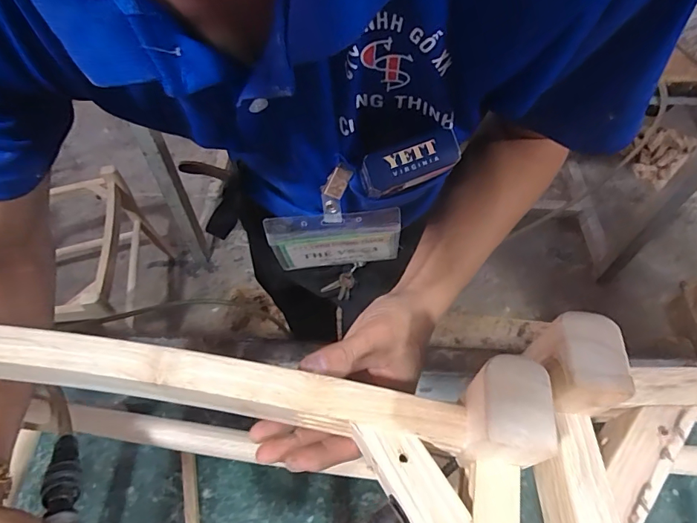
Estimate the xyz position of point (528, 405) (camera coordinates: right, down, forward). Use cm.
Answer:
(8.1, 6.5, 19.5)

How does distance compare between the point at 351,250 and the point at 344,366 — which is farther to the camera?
the point at 351,250

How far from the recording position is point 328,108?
240 mm

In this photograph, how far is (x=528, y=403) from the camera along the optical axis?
7.69 inches

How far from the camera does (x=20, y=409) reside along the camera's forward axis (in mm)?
318

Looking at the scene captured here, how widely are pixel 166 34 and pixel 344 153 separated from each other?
0.373ft

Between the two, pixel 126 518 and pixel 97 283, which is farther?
pixel 97 283

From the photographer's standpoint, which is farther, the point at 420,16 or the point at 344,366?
the point at 344,366

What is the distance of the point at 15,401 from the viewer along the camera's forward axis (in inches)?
12.39

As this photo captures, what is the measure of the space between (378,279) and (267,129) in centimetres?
36.3

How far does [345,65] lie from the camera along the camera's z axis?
21.5 centimetres

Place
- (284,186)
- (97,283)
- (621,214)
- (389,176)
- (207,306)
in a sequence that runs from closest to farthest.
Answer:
(389,176) → (284,186) → (97,283) → (207,306) → (621,214)

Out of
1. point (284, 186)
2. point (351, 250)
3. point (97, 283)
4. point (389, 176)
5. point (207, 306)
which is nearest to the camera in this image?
point (389, 176)

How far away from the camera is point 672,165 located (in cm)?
192.8

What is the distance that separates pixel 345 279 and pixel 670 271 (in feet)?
5.120

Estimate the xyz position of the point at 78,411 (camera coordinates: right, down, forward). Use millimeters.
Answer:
(-246, 137, 396)

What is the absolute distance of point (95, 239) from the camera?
1.153 meters

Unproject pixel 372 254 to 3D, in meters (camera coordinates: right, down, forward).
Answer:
(0.021, -0.006, 0.372)

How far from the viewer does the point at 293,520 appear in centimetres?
56.7

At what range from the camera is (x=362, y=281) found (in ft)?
2.004

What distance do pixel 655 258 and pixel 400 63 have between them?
185.0 centimetres

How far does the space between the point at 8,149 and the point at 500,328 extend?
4.391 ft

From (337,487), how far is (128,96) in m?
0.536
